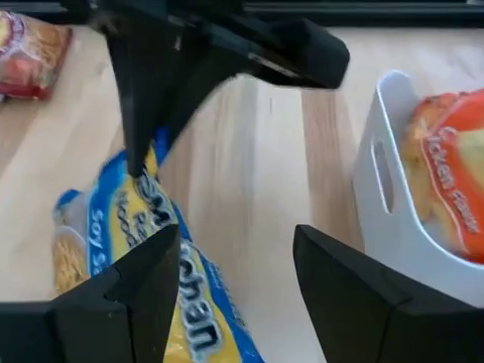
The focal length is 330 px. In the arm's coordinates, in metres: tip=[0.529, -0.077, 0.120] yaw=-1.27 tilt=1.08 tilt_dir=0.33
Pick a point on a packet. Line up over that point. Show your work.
Packet: pixel (0, 56)
Spot straight below the gripper: (232, 340)
Error right in the image ≈ -0.219 m
Error up in the image ≈ 0.243 m
Image right, in the arm's axes = (cos(yaw), sin(yaw)) = (cos(-1.27), sin(-1.27)) = (0.296, -0.955)
Image up, in the arm's axes = (-sin(yaw), cos(yaw)) = (0.955, 0.296)
Move = error right × image right + error up × image up = -0.219 × (0.296, -0.955) + 0.243 × (0.955, 0.296) = (0.167, 0.281) m
New position = tip + move = (0.529, -0.077) + (0.167, 0.281) = (0.696, 0.204) m
Length of the move = √(0.167² + 0.281²) = 0.327 m
Lined up before the move (within 0.02 m)? 0.327 ≥ 0.02, so no
